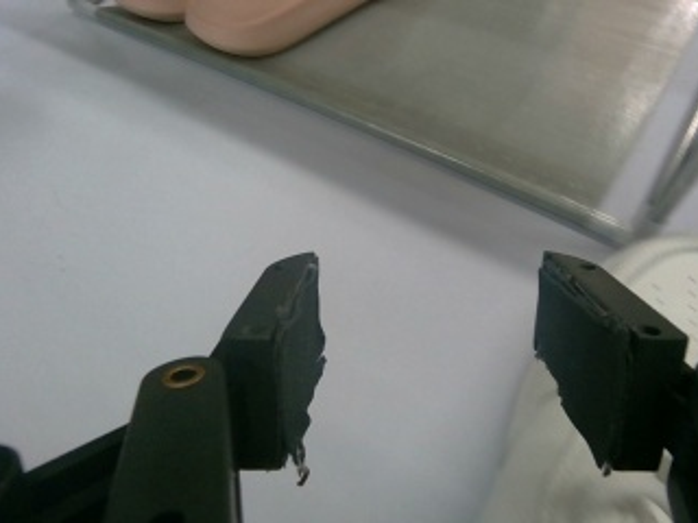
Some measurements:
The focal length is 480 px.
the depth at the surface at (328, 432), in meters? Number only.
0.216

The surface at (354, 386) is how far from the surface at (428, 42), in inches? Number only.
10.2

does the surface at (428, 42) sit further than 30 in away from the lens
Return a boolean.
False

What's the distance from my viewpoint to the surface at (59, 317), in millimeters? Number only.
268

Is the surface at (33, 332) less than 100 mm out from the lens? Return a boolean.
False

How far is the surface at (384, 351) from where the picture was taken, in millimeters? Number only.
232

